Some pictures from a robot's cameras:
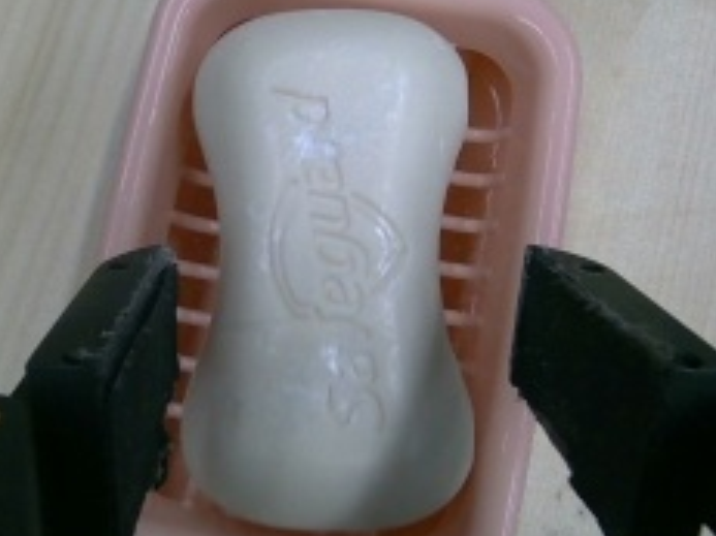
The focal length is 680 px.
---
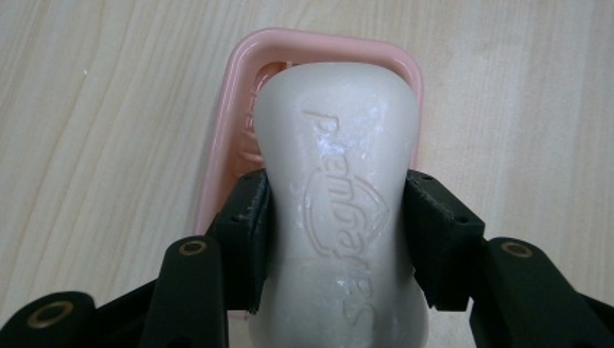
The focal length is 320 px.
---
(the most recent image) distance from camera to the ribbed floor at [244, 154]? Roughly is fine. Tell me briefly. It's roughly 143 mm from the lens.
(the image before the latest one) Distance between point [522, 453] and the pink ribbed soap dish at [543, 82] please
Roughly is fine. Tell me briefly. Estimated: 69 mm.
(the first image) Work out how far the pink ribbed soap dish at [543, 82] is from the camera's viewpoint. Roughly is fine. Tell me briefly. It's about 132 mm away.
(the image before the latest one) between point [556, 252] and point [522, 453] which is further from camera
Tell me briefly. Probably point [522, 453].
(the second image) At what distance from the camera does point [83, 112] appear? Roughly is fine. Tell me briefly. Estimated at 168 mm.
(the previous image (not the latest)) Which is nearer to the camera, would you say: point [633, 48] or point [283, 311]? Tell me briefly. Point [283, 311].
